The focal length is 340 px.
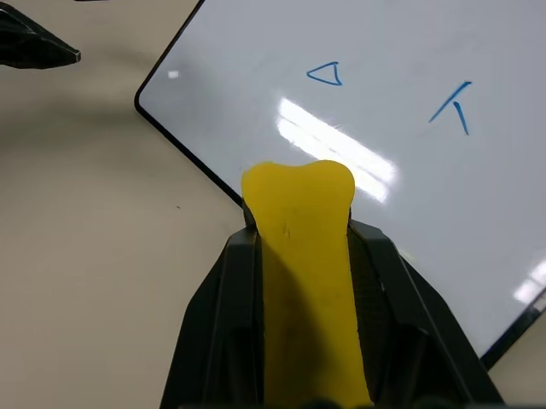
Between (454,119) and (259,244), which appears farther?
(454,119)

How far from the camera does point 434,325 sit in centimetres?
6.2

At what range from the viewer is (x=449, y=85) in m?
0.140

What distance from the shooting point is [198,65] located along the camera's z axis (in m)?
0.204

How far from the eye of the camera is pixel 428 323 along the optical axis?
6.2 centimetres

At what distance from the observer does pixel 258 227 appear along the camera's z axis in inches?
3.80

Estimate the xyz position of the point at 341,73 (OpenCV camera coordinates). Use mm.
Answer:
(35, -63, 161)

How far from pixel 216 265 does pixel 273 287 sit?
0.061 feet

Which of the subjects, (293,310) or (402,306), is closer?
(402,306)

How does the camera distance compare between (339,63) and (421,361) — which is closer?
(421,361)

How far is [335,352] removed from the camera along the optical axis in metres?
0.082

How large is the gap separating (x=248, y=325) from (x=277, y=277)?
0.096 feet

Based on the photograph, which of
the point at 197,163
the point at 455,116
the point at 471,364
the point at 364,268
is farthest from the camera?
the point at 197,163

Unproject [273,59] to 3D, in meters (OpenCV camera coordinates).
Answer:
(0.003, -0.077, 0.178)

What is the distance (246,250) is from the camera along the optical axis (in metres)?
0.082

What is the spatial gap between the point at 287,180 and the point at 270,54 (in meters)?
0.105

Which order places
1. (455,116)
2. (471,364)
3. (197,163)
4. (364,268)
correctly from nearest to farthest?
(471,364), (364,268), (455,116), (197,163)

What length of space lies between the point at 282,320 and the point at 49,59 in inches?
6.87

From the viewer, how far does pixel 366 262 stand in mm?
79

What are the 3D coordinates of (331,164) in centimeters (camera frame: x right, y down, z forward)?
(2.0, -1.3, 10.7)

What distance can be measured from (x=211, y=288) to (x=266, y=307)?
2.1cm

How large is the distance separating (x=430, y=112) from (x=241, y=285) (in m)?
0.117

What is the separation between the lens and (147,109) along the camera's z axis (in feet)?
0.722
